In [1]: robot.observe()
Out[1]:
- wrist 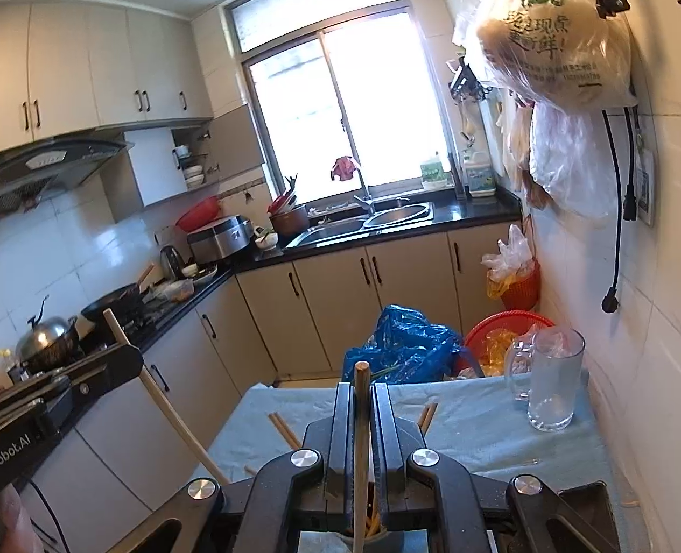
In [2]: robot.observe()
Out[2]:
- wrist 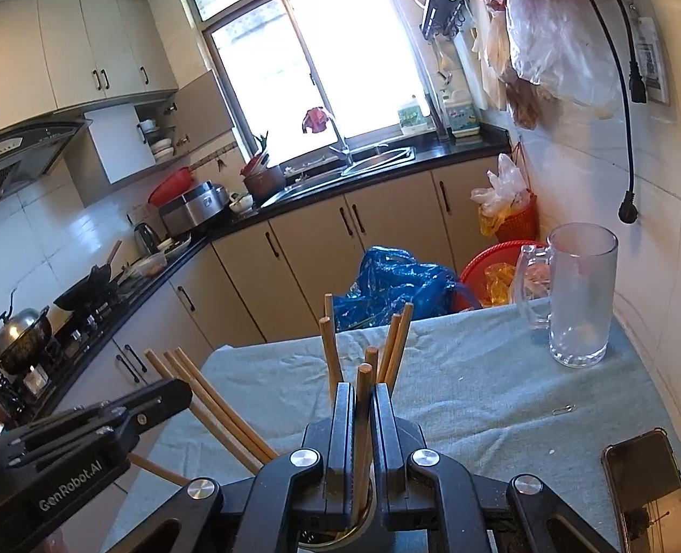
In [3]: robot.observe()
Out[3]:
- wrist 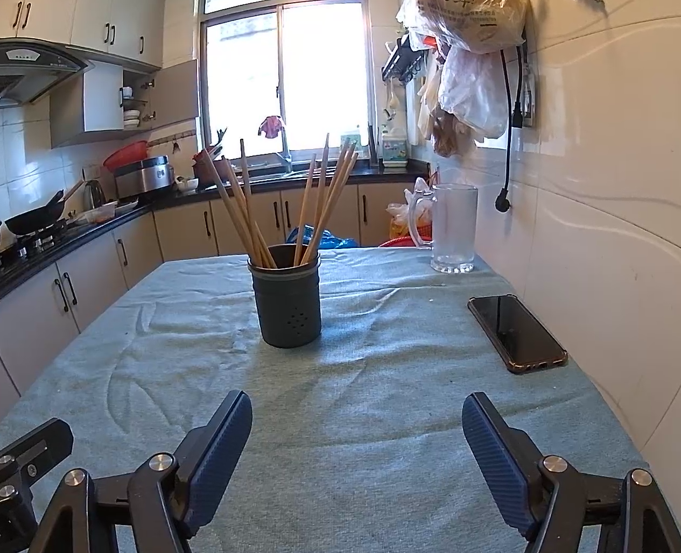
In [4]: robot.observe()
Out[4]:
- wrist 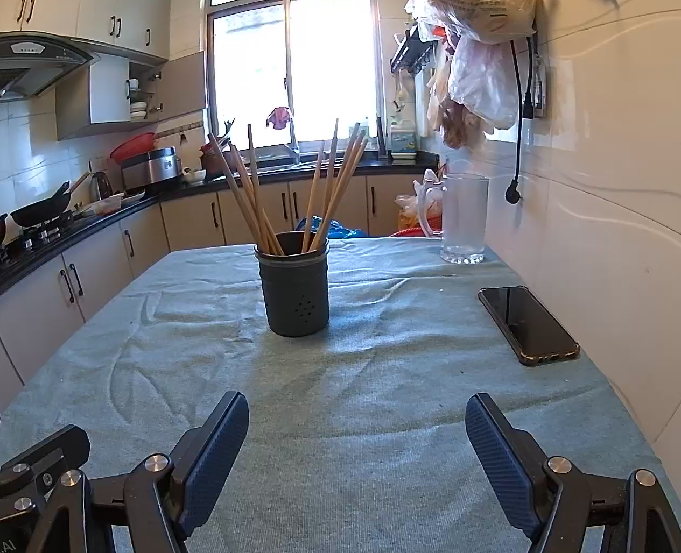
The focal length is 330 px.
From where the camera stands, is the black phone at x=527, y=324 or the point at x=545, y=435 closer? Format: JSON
{"result": "point at x=545, y=435"}
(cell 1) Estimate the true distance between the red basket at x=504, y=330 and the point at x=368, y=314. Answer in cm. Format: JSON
{"result_cm": 79.0}
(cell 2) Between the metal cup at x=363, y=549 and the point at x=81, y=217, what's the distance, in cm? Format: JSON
{"result_cm": 188.5}
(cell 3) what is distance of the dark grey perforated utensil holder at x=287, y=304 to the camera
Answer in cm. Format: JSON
{"result_cm": 35.3}
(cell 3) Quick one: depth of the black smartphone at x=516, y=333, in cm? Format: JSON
{"result_cm": 35.3}
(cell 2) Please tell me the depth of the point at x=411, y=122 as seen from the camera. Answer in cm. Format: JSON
{"result_cm": 164.1}
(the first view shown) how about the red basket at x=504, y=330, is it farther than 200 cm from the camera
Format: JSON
{"result": false}
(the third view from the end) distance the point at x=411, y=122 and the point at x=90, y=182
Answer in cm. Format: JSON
{"result_cm": 171.4}
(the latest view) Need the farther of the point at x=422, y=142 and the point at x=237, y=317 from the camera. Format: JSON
{"result": "point at x=422, y=142"}
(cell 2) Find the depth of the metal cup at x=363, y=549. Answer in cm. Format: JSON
{"result_cm": 18.7}
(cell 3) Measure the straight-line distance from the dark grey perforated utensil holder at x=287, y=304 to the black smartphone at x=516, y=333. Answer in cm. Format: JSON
{"result_cm": 27.0}
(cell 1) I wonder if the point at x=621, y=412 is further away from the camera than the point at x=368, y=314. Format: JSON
{"result": false}
